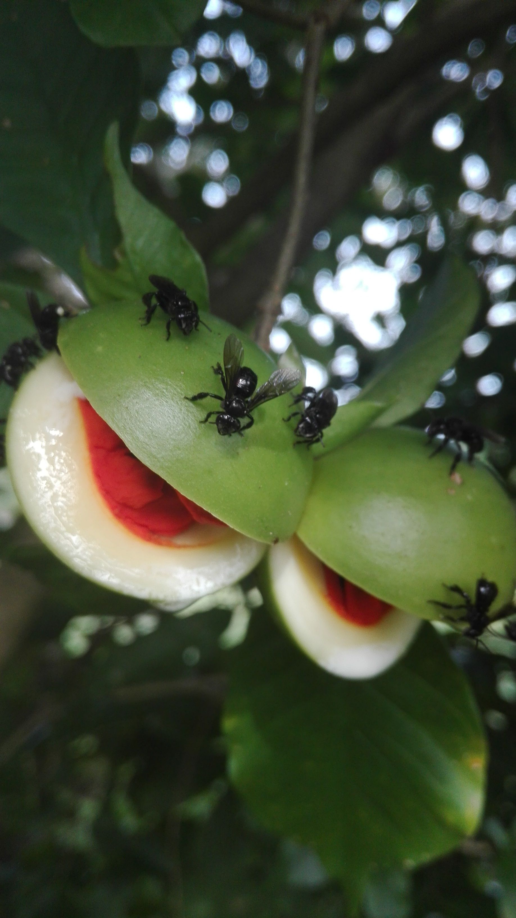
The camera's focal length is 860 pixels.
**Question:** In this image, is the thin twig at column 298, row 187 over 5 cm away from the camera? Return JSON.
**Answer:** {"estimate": true}

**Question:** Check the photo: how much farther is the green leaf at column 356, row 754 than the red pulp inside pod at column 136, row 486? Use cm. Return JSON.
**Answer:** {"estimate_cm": 2.4}

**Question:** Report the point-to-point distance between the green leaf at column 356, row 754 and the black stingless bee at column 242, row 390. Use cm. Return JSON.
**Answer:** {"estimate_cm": 6.1}

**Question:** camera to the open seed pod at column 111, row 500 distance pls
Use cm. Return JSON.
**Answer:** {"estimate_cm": 9.5}

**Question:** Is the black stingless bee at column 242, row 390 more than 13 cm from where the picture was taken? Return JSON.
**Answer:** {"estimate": false}

